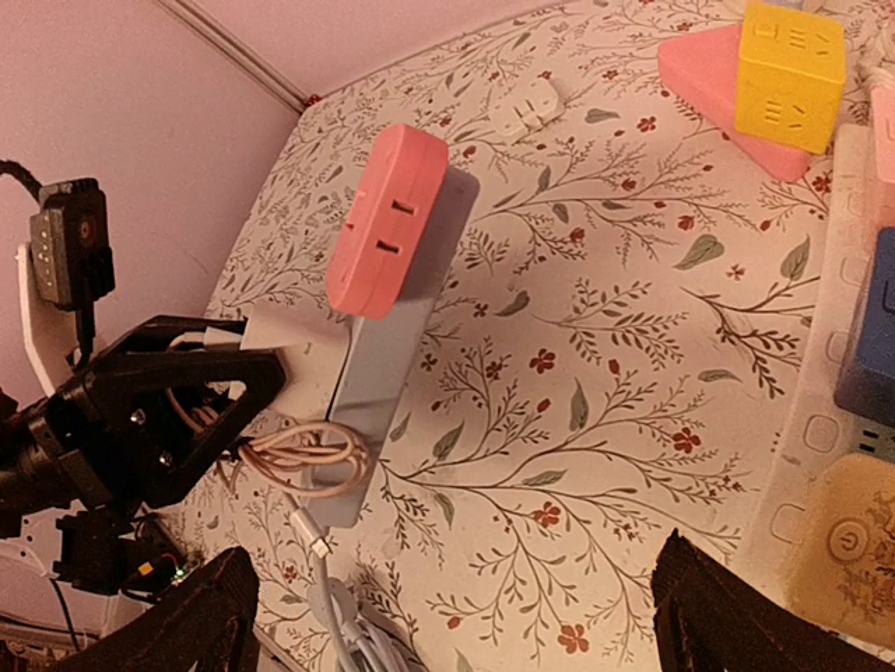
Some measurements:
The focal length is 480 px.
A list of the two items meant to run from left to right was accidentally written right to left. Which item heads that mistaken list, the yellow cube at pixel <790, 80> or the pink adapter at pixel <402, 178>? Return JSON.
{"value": "the yellow cube"}
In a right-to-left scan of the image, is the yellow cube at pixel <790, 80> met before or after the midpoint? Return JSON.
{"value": "before"}
